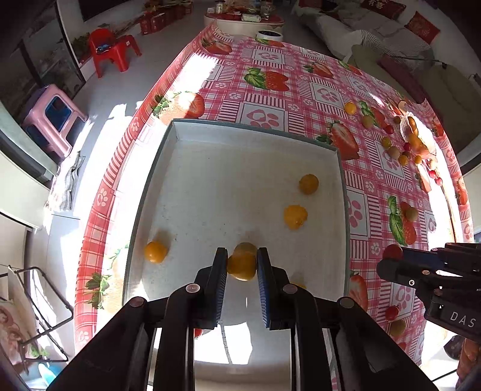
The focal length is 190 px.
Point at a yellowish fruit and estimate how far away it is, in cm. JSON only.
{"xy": [309, 182], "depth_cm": 20.0}
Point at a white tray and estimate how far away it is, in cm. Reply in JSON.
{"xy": [221, 183], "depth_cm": 20.4}
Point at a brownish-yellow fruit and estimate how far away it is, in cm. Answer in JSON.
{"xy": [154, 251], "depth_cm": 15.7}
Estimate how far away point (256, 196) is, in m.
0.203
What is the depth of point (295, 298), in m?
0.072
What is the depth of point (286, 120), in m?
0.256
